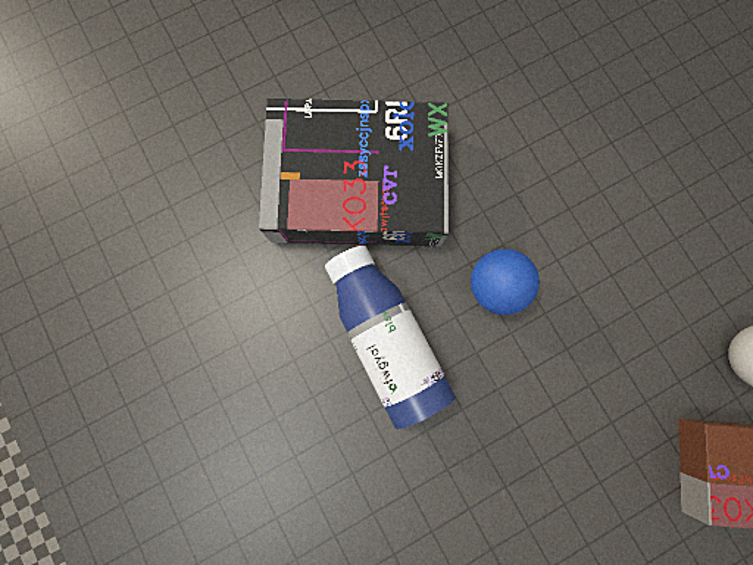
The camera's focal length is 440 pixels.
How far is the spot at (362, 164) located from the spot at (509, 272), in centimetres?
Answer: approximately 11.4 cm
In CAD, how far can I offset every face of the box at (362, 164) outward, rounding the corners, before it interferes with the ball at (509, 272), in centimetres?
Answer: approximately 2.6 cm
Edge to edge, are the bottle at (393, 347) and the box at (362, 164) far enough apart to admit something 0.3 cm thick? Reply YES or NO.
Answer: YES
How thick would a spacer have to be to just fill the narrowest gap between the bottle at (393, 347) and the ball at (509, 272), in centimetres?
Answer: approximately 4.2 cm
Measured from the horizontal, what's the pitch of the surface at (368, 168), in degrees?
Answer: approximately 0°
